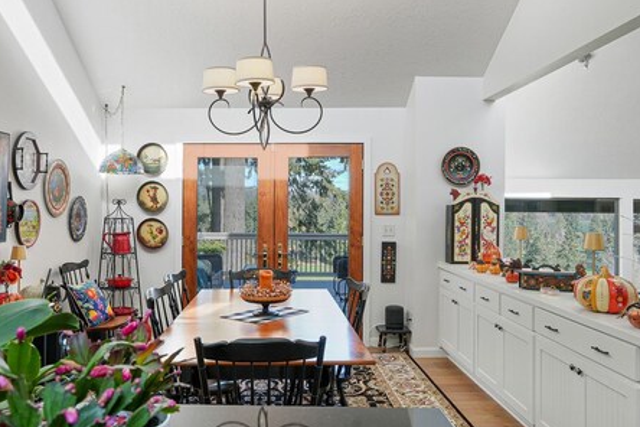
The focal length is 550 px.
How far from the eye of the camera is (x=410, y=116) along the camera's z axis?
5686mm

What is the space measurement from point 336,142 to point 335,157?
0.56 ft

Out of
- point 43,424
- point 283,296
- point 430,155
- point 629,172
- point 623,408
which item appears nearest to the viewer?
point 43,424

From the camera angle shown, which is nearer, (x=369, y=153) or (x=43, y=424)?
(x=43, y=424)

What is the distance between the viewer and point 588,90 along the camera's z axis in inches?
203

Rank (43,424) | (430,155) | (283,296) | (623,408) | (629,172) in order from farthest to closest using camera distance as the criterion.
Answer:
(629,172), (430,155), (283,296), (623,408), (43,424)

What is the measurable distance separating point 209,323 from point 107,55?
303cm

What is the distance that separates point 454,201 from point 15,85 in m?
3.80

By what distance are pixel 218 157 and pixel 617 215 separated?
4686 mm

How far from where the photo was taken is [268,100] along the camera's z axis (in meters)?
3.12

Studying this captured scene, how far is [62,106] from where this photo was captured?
4.54 meters

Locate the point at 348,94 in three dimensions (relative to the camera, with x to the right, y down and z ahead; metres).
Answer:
(0.28, -1.21, 5.64)

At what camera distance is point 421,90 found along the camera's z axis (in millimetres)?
5376

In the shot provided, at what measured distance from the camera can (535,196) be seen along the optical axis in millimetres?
6576

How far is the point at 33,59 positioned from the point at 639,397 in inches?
167

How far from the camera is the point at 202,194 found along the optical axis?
5.90 metres

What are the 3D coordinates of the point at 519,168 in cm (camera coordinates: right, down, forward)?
(223, -51, 642)

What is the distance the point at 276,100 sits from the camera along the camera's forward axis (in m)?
3.24

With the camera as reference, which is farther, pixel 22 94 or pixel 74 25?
pixel 74 25

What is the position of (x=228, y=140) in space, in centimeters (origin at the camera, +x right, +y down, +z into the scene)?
(-100, -79, 589)

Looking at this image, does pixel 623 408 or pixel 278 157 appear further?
pixel 278 157

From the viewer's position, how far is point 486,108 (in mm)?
5424

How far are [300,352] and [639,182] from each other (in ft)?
19.5
